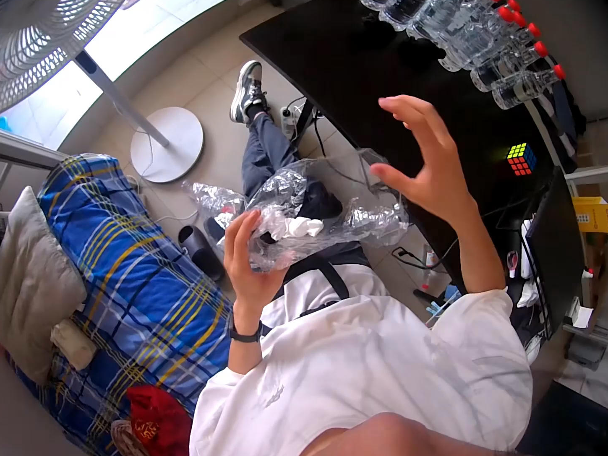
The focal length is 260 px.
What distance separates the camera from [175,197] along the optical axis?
3.400ft

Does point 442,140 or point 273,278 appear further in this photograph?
point 273,278

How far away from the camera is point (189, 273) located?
75.3 centimetres

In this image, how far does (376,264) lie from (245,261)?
1.031 m

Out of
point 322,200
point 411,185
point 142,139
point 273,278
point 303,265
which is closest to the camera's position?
point 411,185

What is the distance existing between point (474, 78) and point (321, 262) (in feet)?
1.978

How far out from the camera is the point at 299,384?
335 mm

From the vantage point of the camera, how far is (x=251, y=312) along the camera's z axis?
0.370 metres

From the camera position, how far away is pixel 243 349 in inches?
15.38

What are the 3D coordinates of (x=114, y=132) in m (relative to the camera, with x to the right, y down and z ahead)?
(-0.892, -0.469, 0.920)

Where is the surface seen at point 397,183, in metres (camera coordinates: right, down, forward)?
(0.104, -0.050, 0.270)

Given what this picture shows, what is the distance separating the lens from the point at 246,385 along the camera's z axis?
359 millimetres

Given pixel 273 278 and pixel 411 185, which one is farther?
pixel 273 278

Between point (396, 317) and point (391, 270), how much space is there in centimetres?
77.2

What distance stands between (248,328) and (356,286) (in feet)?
0.876

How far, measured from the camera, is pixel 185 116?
0.968 m

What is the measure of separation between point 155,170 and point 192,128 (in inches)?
9.42

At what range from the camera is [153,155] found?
961mm

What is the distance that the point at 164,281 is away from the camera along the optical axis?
57.2 centimetres

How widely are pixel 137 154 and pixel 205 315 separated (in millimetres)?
810

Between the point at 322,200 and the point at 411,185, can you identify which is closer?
the point at 411,185

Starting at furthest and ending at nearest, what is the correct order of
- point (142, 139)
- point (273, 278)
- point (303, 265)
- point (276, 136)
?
point (142, 139)
point (276, 136)
point (303, 265)
point (273, 278)

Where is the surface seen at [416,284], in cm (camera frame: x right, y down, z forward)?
(57.0, 28.1, 120.0)
